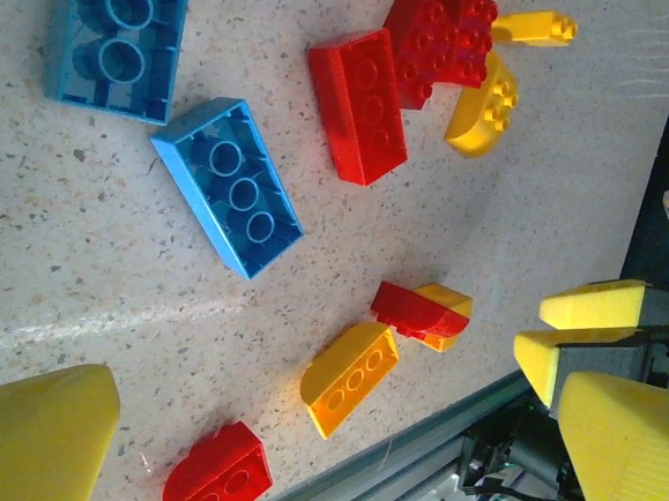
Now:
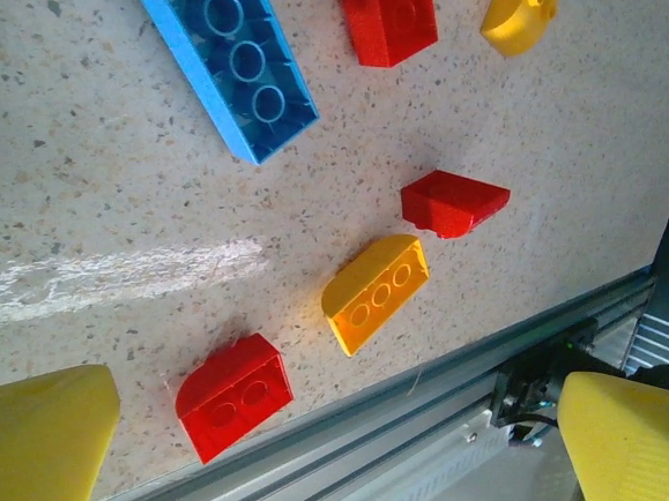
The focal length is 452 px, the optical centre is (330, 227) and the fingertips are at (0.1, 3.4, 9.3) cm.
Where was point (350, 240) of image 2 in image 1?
[327, 328]
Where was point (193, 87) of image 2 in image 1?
[193, 210]
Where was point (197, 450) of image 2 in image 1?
out of view
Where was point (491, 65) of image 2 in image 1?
[454, 165]
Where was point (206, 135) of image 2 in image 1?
[202, 248]
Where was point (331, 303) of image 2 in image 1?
[309, 392]
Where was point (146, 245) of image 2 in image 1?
[143, 348]
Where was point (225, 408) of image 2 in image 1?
[209, 498]
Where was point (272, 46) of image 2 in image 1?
[264, 176]
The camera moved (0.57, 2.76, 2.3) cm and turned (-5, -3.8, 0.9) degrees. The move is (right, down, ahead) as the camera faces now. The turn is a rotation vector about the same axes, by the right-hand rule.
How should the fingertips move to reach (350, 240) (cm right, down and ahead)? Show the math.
Match in image 1: (327, 328)
Lens distortion: small
Corrected for the turn = (327, 328) rotated by (5, 3.8, -0.9) degrees = (358, 287)
Parallax in y = 287 - 240 = 47 px
Pixels from centre = 287 - 227 = 60 px
Depth = (focal length * move down - pixels from centre * move ahead) / parallax = (452 * 2.76 - 60 * 2.3) / 47 = (1247.52 - 138) / 47 = 1109.52 / 47 = 23.6 cm
Right of the camera = (x - centre x) * depth / focal length = (350 - 330) * 23.6 / 452 = 1.0 cm
Down from the camera = (y - centre y) * depth / focal length = (240 - 227) * 23.6 / 452 = 0.7 cm
Offset = (right, down, depth) - fingertips = (1.0, 0.7, 23.6) - (0.1, 3.4, 9.3) = (0.9, -2.7, 14.3) cm
Between the fingers? no
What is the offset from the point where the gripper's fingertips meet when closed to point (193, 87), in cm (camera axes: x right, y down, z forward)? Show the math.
Match in image 1: (193, 210)
Lens distortion: small
Corrected for the turn = (193, 210) rotated by (5, 3.8, -0.9) degrees = (224, 173)
Parallax in y = 173 - 87 = 86 px
Pixels from centre = 173 - 227 = -54 px
Depth = (focal length * move down - pixels from centre * move ahead) / parallax = (452 * 2.76 - (-54) * 2.3) / 86 = (1247.52 - (-124.2)) / 86 = 1371.72 / 86 = 16.0 cm
Right of the camera = (x - centre x) * depth / focal length = (193 - 330) * 16.0 / 452 = -4.8 cm
Down from the camera = (y - centre y) * depth / focal length = (87 - 227) * 16.0 / 452 = -5.0 cm
Offset = (right, down, depth) - fingertips = (-4.8, -5.0, 16.0) - (0.1, 3.4, 9.3) = (-4.9, -8.4, 6.7) cm
Between the fingers? no
